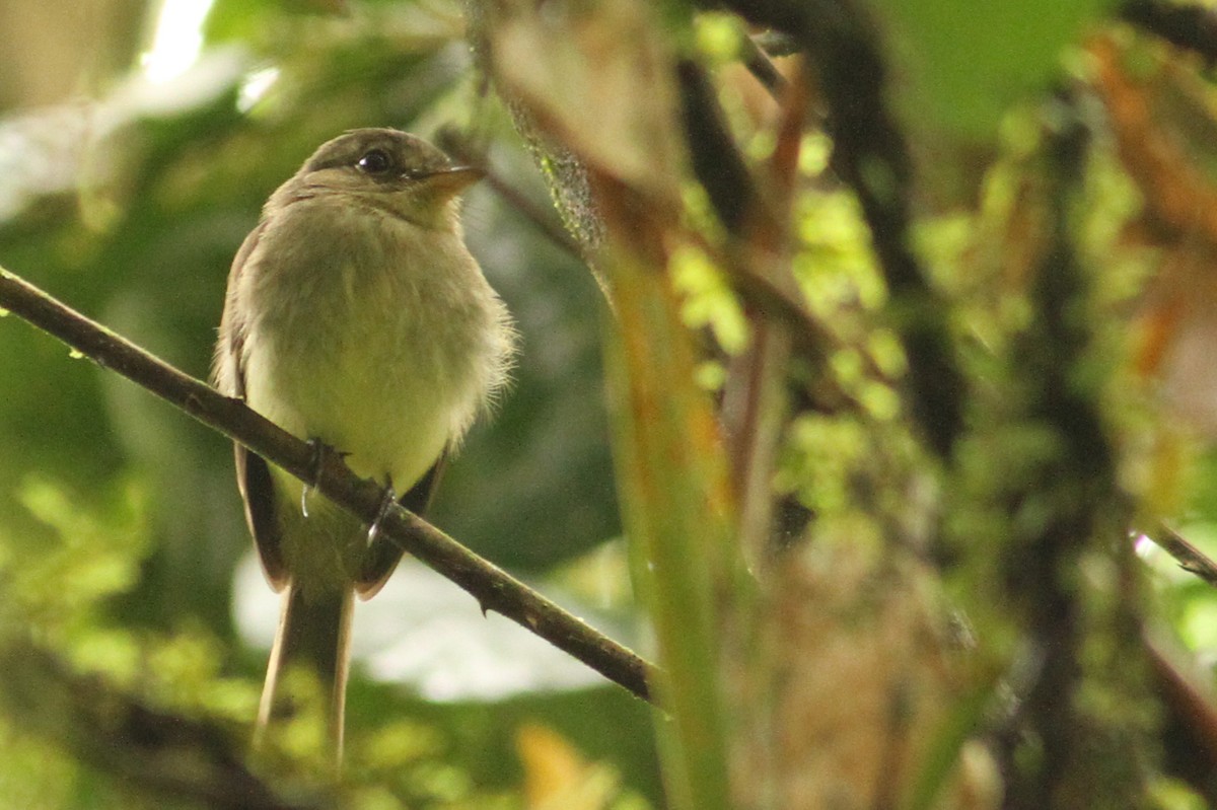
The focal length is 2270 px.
<question>So which is further, the spot at [1025, 457] or the small flycatcher at [354, 367]?</question>
<answer>the small flycatcher at [354, 367]</answer>
<question>For this image, determine the depth of the spot at [927, 518].</question>
<answer>217 millimetres</answer>
<question>What distance is there between the small flycatcher at [354, 367] and the spot at [473, 273]?</question>
<answer>33 millimetres</answer>
<question>200 millimetres — is the spot at [341, 281] closer than that to the camera? (Y/N)</question>
<answer>N</answer>
<question>how far away is the spot at [473, 273] from the camera in this shot</question>
<answer>452 millimetres</answer>
